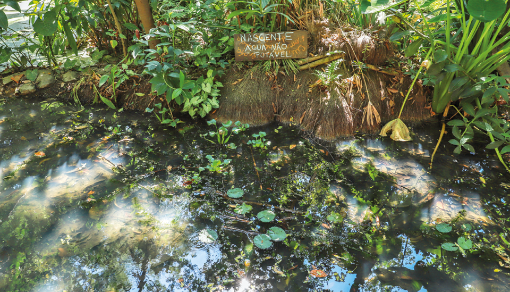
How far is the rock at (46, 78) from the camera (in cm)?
319.1
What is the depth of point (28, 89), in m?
3.148
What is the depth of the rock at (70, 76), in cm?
318.0
